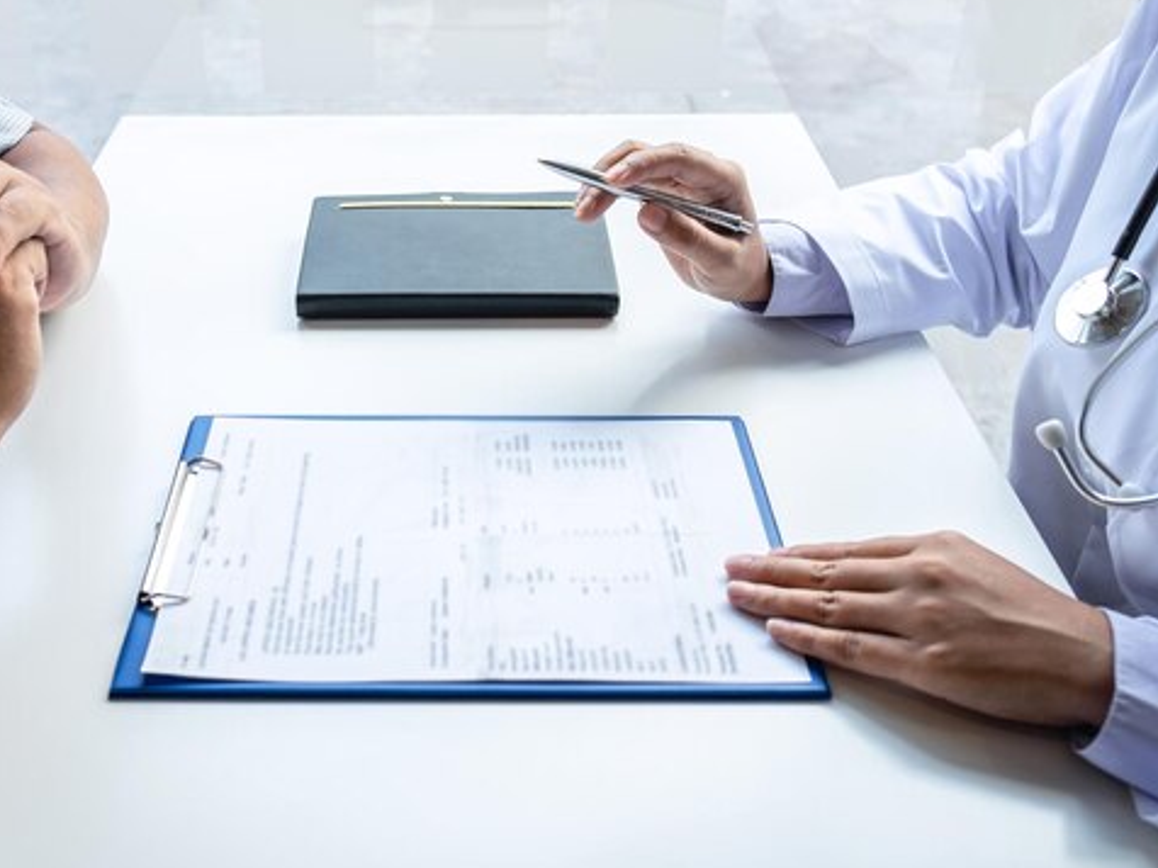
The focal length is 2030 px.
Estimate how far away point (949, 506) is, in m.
1.051
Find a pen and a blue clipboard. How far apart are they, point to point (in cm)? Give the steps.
Pen: at (655, 198), depth ≈ 116.5 cm
Blue clipboard: at (436, 689), depth ≈ 94.4 cm
Gap in the image plane ≈ 28.1 cm
Depth gap = 116.5 - 94.4 = 22.1 cm
Distance = √(gap in the image plane² + depth gap²) = √(28.1² + 22.1²) = 35.7 cm
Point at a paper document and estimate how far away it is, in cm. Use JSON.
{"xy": [470, 553], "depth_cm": 101.3}
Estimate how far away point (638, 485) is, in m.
1.057
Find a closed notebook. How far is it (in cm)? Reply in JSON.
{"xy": [453, 258], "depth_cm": 123.2}
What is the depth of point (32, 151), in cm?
126.5
